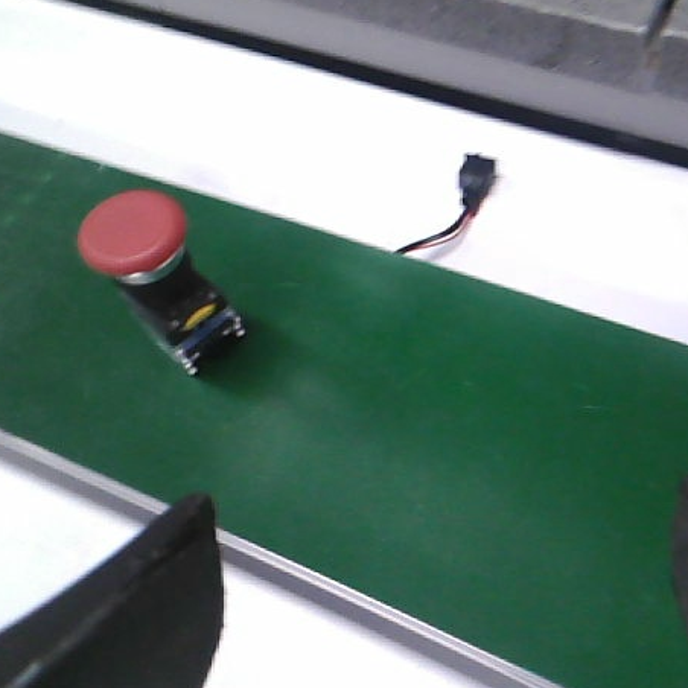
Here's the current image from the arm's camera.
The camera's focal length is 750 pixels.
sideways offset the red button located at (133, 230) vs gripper 0.110 m to the left.
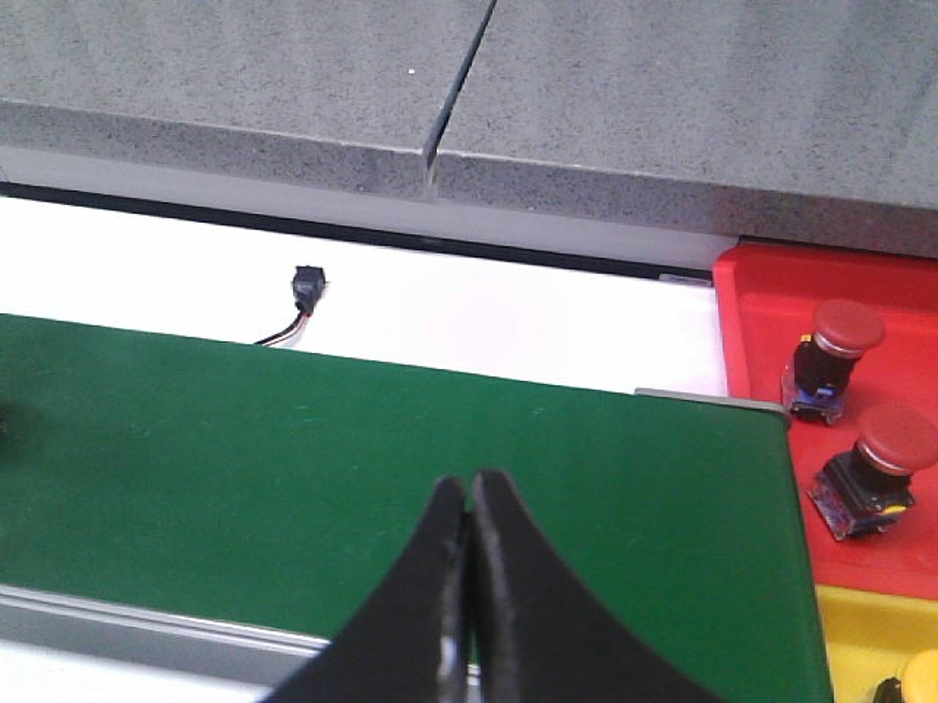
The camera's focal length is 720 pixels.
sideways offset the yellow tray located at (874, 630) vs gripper 0.194 m to the right.
